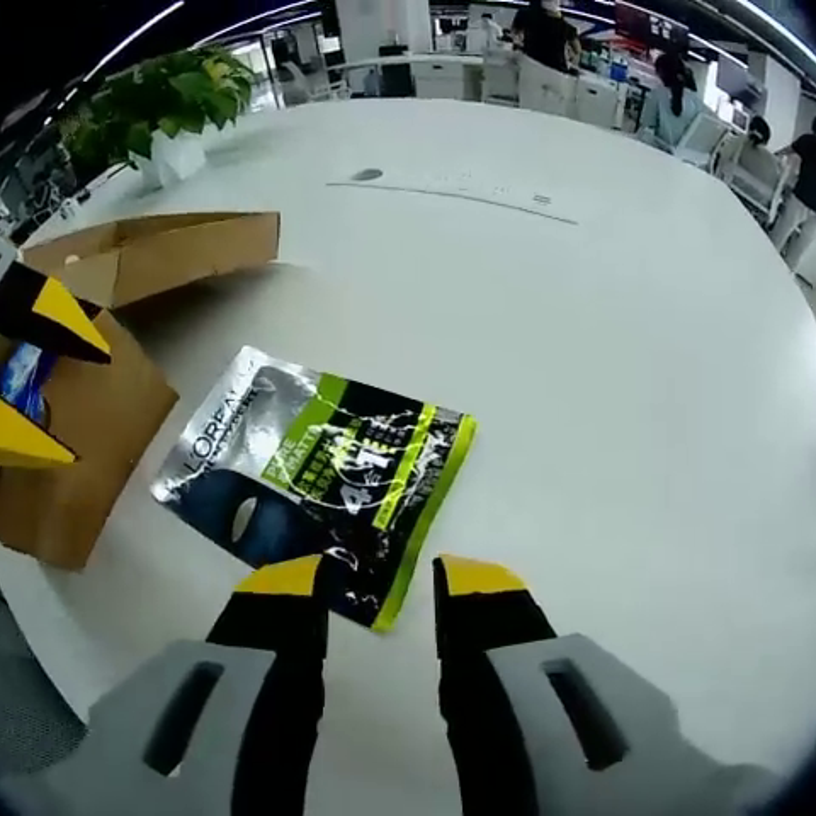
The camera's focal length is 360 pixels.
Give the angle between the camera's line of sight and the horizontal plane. approx. 60 degrees
